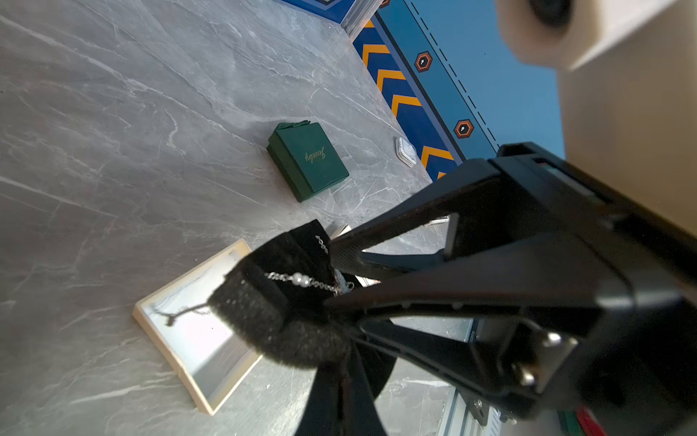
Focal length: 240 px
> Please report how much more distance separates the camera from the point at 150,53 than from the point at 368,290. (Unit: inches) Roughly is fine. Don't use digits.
seven inches
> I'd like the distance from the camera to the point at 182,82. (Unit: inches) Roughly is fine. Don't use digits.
eleven inches
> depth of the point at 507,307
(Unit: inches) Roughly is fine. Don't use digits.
three inches
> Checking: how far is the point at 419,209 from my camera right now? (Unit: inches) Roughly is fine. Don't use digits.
four inches
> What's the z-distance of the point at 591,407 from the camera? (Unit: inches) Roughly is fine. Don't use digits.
three inches
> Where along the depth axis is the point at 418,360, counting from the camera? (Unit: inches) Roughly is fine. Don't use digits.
four inches
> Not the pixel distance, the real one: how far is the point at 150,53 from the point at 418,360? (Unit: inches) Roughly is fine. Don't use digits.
fourteen inches
